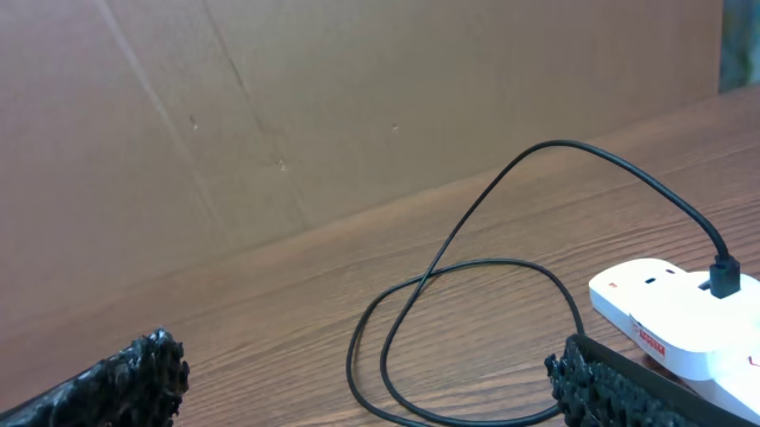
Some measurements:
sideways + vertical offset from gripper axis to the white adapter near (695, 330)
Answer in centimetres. right 17.7 / down 7.7
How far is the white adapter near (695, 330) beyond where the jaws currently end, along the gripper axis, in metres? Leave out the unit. 0.095
